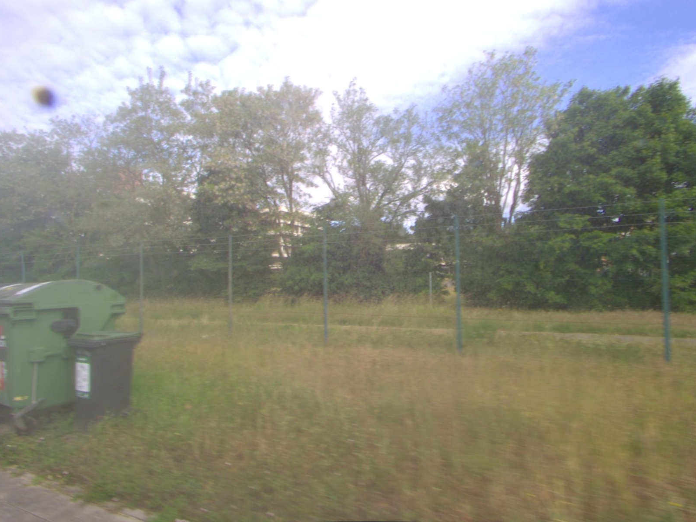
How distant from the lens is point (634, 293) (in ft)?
54.2

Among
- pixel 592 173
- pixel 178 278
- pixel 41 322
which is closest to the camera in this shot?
pixel 41 322

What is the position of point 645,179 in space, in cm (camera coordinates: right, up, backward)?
(1132, 297, -1577)

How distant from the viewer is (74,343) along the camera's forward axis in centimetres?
413

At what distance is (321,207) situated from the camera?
2622cm

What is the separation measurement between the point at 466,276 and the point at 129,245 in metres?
21.8

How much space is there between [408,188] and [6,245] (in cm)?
3461

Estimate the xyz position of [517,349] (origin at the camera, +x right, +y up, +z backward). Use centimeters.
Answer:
(314, -158, -773)

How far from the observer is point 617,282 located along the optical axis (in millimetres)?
17521

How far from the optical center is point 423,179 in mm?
22477

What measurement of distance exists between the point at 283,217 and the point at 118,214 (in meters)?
8.83

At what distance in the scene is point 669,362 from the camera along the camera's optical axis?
600cm

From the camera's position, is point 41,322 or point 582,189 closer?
point 41,322

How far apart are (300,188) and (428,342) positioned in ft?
59.0

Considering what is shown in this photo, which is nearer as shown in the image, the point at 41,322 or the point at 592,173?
the point at 41,322

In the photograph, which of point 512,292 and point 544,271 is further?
point 512,292

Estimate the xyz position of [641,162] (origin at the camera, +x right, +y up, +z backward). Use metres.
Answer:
(11.50, 3.71, -16.25)

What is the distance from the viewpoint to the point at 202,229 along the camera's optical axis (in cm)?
2841

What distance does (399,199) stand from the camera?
78.2ft

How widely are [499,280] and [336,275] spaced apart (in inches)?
318

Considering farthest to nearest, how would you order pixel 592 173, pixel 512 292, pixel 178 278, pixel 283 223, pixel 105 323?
pixel 178 278 > pixel 283 223 > pixel 512 292 > pixel 592 173 > pixel 105 323

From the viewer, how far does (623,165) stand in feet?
54.1

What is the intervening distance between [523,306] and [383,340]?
1260cm
